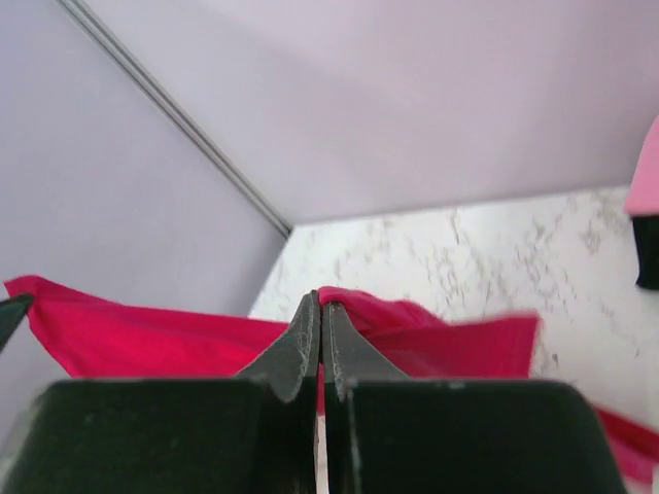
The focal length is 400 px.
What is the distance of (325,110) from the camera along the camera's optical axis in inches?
30.91

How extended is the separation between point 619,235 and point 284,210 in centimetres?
77.0

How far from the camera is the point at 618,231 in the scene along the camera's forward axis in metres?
0.621

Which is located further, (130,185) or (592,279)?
(130,185)

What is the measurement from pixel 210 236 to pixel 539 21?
2.631 feet

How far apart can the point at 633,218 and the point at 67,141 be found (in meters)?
1.009

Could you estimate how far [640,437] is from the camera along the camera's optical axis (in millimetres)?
444

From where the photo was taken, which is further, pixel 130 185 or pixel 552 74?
pixel 130 185

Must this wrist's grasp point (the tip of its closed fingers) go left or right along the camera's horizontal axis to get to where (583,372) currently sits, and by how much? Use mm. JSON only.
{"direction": "right", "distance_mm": 340}

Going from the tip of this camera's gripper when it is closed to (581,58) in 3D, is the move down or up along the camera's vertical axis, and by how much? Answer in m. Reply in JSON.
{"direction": "up", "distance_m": 0.280}

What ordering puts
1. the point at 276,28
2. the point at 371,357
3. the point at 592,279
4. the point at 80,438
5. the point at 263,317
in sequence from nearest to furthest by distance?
the point at 80,438 < the point at 371,357 < the point at 592,279 < the point at 276,28 < the point at 263,317

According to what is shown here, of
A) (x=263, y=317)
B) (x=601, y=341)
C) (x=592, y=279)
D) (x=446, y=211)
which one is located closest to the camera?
(x=601, y=341)

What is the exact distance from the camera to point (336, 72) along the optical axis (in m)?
0.707

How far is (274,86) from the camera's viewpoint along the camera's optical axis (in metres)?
0.785

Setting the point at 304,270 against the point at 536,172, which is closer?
the point at 536,172

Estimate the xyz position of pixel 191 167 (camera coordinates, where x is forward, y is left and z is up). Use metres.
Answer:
(0.983, 0.335, 0.198)

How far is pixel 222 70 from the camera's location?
2.629 feet

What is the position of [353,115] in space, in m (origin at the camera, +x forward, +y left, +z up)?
(0.772, -0.050, 0.254)

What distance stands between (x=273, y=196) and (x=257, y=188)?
0.046 metres

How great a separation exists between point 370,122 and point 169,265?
1.812 ft

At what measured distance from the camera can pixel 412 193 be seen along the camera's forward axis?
2.894ft

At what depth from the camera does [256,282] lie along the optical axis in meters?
1.118

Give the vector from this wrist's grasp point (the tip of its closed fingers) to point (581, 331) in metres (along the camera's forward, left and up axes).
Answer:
(0.410, -0.358, -0.097)

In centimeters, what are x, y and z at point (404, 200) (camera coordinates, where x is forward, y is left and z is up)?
(90.8, -17.2, 10.8)

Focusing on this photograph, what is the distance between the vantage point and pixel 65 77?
0.785m

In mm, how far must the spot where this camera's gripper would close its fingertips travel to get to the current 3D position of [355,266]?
767

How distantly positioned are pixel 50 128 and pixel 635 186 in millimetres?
962
